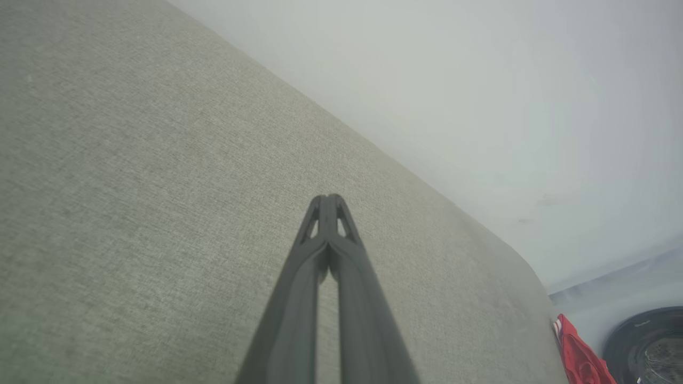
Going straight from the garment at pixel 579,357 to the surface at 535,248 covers 55.9 cm.
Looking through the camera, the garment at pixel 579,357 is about 40.4 cm away.
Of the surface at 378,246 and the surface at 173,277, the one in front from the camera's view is the surface at 173,277.
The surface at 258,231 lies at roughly 20.5 cm from the camera.
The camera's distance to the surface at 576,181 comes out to 69.9 cm.
